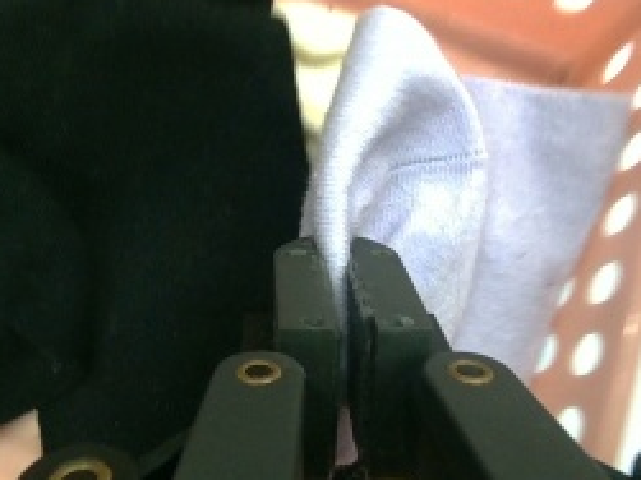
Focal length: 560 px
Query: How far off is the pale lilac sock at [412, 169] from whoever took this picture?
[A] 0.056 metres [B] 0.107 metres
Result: B
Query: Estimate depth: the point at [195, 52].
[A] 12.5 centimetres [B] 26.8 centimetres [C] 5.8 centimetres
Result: A
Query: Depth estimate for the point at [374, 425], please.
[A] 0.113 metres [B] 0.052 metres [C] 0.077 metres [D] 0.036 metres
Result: C
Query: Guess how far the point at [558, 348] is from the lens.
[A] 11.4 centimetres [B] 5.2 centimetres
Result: A
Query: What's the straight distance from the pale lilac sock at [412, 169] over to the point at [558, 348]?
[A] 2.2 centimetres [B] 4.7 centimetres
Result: B
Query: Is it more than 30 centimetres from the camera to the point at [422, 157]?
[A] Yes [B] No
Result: B
